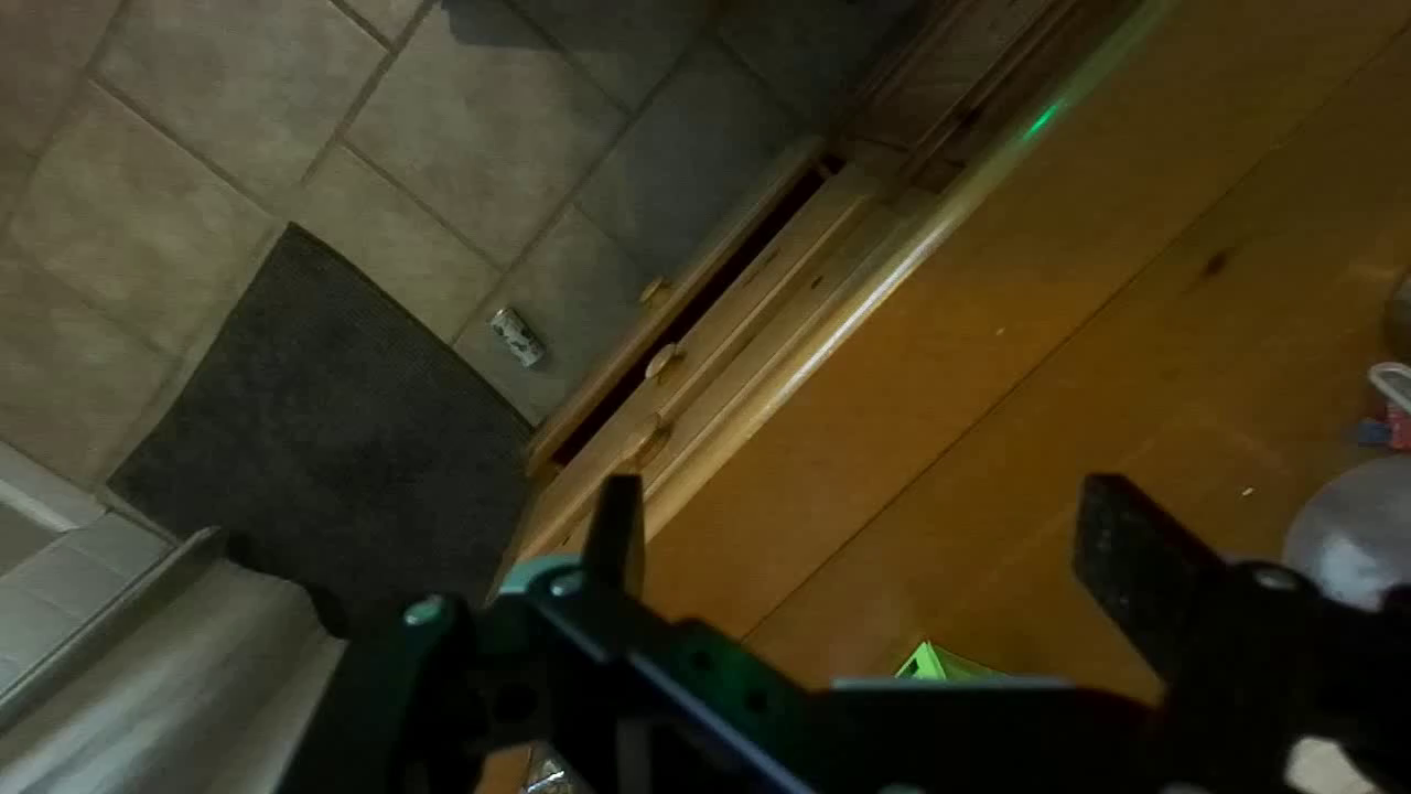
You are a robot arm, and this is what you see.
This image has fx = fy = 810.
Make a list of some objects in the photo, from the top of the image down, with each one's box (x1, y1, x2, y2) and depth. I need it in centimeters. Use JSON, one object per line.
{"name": "wooden drawer", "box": [526, 136, 823, 476], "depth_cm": 110.2}
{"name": "dark gray rug", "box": [109, 226, 528, 633], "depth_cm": 144.4}
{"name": "white shower curtain", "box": [0, 560, 343, 794], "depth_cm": 121.1}
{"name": "green box", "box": [895, 642, 1002, 682], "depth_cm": 45.3}

